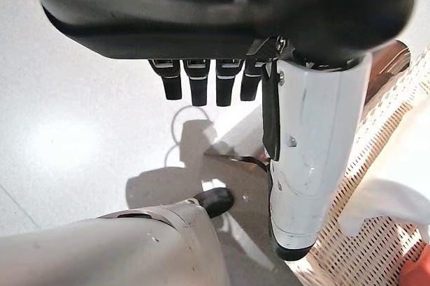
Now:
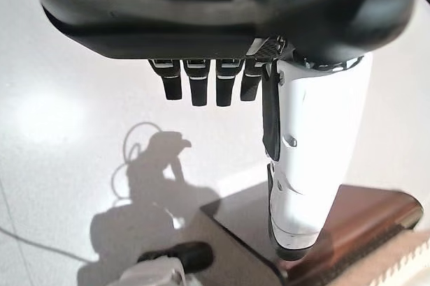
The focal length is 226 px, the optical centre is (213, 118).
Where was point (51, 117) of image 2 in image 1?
[29, 130]
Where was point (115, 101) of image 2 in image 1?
[81, 92]
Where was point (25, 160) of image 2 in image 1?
[25, 176]
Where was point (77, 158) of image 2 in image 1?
[71, 156]
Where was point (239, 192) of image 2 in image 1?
[235, 128]
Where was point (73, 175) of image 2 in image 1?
[73, 172]
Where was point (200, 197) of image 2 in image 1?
[199, 147]
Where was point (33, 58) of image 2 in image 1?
out of view
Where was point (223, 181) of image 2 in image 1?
[215, 124]
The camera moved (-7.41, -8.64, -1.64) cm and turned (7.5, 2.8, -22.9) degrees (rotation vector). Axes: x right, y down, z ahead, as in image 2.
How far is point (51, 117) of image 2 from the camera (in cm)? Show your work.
In image 1: (29, 130)
Lens distortion: small
Without the rotation = (29, 130) rotated by (-7.5, -2.8, 22.9) degrees = (16, 82)
Shift in x = 16 - 51 = -35 px
Pixels from centre = 16 - 213 = -197 px
Depth = (focal length * move right - pixels from centre * move ahead) / shift = (226 * (-7.41) - (-197) * (-1.64)) / (-35) = (-1674.66 - 323.08) / (-35) = -1997.74 / (-35) = 57.1 cm
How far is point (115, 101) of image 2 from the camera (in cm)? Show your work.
In image 1: (81, 92)
Lens distortion: small
Without the rotation = (81, 92) rotated by (-7.5, -2.8, 22.9) degrees = (84, 69)
Shift in y = 69 - 101 = -32 px
Pixels from centre = 69 - 118 = -49 px
Depth = (focal length * move down - pixels from centre * move ahead) / shift = (226 * (-8.64) - (-49) * (-1.64)) / (-32) = (-1952.64 - 80.36) / (-32) = -2033 / (-32) = 63.5 cm
